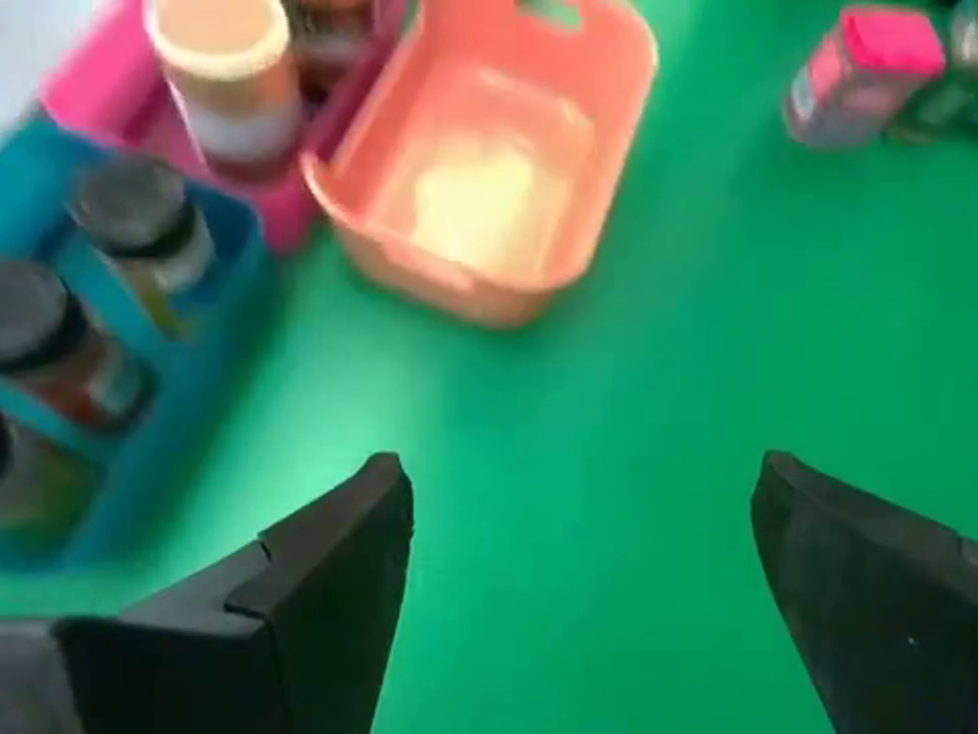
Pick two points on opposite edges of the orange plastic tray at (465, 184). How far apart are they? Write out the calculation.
Real span ≈ 14.7 cm
Edges: (367, 101), (616, 185)
Span in the image = √((616 − 367)² + (185 − 101)²) = 263 px
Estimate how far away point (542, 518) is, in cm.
35.3
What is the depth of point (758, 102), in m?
0.498
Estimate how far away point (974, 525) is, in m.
0.400
